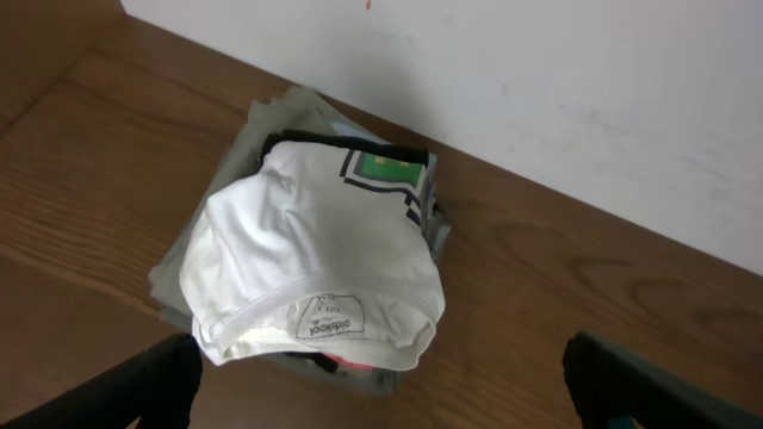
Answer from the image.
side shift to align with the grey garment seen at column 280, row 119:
4.9 inches to the left
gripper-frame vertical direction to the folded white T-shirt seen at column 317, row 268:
down
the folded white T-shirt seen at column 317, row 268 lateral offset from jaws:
2.3 inches to the left
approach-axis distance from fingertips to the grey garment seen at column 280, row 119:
15.4 inches
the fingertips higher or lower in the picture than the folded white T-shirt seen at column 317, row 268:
lower
